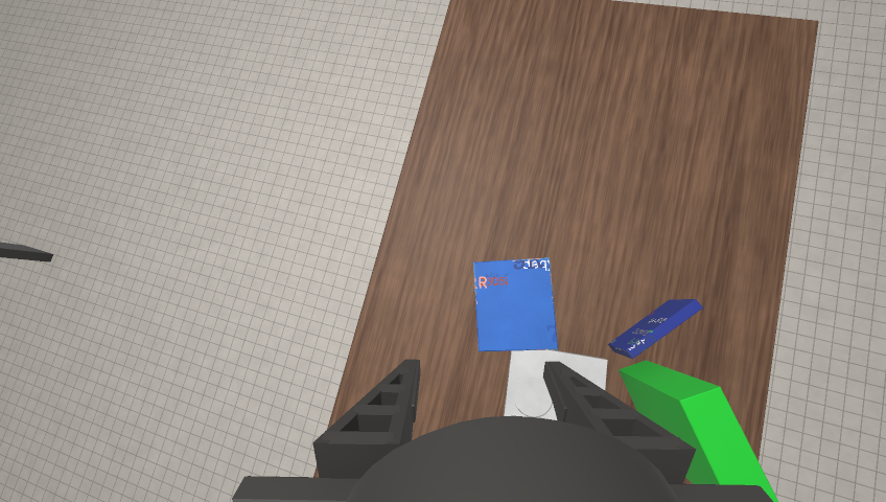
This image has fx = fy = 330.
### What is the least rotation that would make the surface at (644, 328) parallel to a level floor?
90 deg

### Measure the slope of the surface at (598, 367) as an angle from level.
0 deg

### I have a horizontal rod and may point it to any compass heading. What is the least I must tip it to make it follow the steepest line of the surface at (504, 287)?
0 deg

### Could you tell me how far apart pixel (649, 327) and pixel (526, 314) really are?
10.4 in

